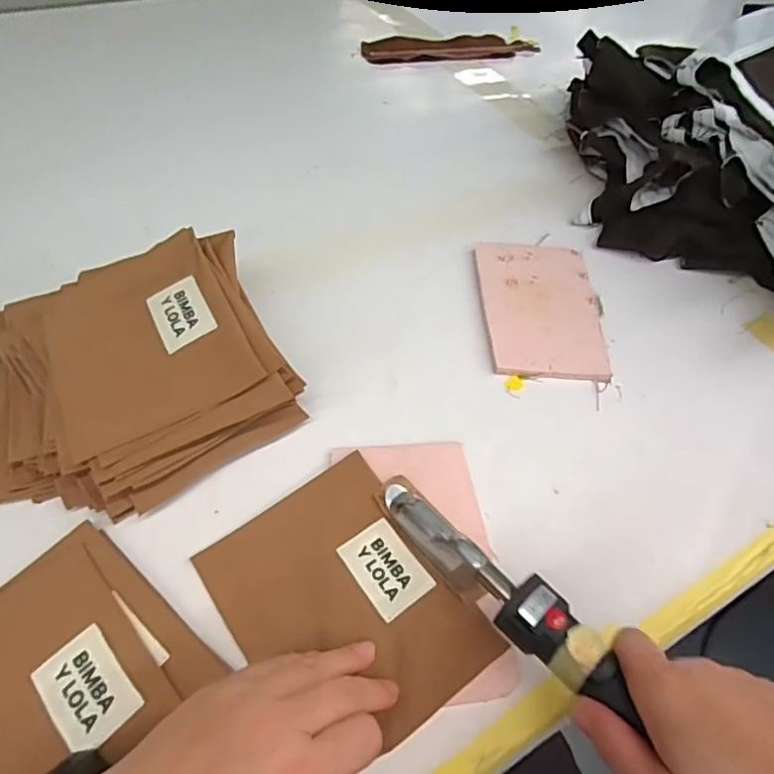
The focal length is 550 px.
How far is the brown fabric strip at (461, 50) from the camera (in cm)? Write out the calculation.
Edge pixels: (360, 51), (536, 44)
Actual span ≈ 29.7 cm
Span in pixels = √((536 − 360)² + (51 − 44)²) = 176 px
Distance from the camera = focal length × actual span / span in pixels = 550 × 29.7 / 176 = 92.8 cm
